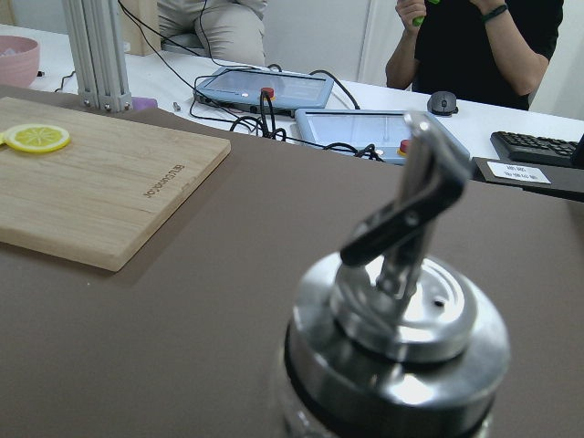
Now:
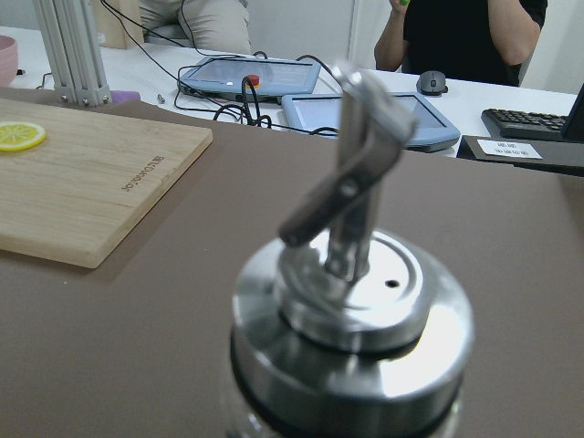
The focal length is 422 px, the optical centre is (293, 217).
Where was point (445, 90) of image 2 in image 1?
[455, 111]
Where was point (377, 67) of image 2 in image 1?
[387, 85]
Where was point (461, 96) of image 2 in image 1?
[471, 117]
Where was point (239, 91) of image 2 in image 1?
[255, 103]
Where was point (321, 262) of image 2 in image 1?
[373, 280]
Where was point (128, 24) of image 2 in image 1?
[147, 31]
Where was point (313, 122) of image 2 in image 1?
[326, 137]
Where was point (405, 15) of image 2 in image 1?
[417, 36]
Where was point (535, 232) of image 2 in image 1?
[543, 256]
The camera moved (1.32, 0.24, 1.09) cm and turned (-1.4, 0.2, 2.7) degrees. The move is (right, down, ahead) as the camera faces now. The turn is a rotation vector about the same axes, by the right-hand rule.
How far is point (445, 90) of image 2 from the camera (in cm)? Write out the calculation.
In image 1: (455, 111)
Lens distortion: small
With the camera's turn undone = (455, 111) rotated by (1.4, -0.2, -2.7) degrees = (449, 93)
Parallax in x = 449 - 445 = 4 px, too small to triangulate
Depth by eye ≈ 101.0 cm
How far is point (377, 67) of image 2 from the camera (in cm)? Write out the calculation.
In image 1: (387, 85)
Lens distortion: small
With the camera's turn undone = (387, 85) rotated by (1.4, -0.2, -2.7) degrees = (380, 69)
Parallax in x = 380 - 377 = 3 px, too small to triangulate
Depth by eye ≈ 143.4 cm
